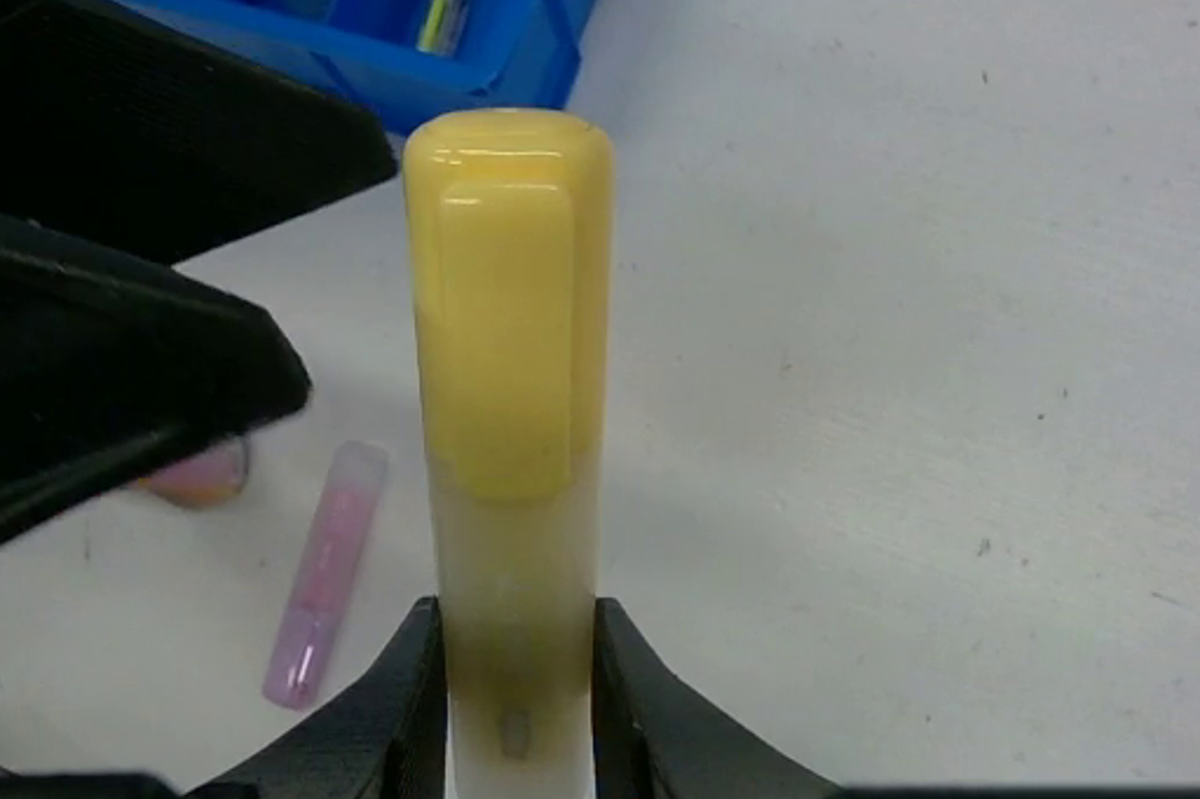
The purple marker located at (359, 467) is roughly 2.5 centimetres across.
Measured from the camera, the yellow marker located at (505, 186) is 9.7 centimetres away.
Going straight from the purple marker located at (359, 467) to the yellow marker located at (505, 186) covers 32.3 centimetres.
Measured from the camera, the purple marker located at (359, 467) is 41.1 centimetres away.
